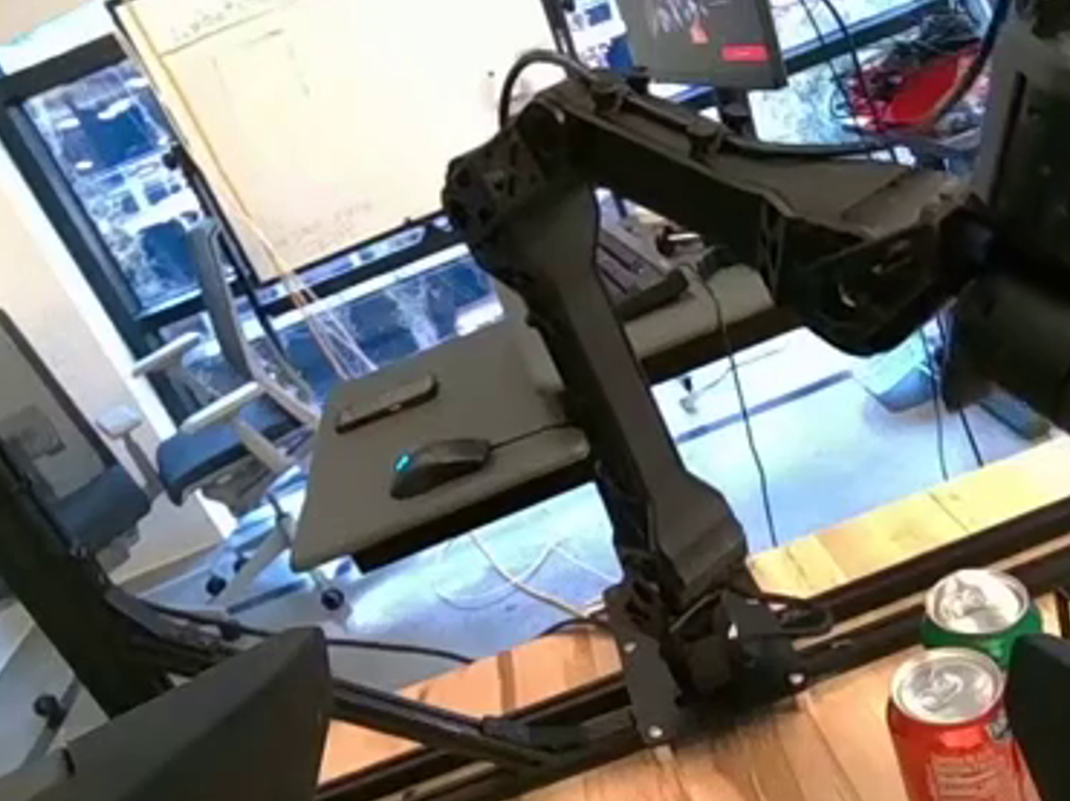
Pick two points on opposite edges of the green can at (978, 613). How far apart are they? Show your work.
Physical span ≈ 6.0 cm
Opposite edges: (926, 599), (1040, 630)
Span in pixels = √((1040 - 926)² + (630 - 599)²) = 118 px
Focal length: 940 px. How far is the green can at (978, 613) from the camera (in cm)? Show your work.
Depth = focal length × physical span / span in pixels = 940 × 6.0 / 118 = 47.8 cm
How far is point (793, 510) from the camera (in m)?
2.434
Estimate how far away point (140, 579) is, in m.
3.280
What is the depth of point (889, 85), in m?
2.467
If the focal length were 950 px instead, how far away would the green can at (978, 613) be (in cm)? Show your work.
Depth = focal length × physical span / span in pixels = 950 × 6.0 / 118 = 48.3 cm
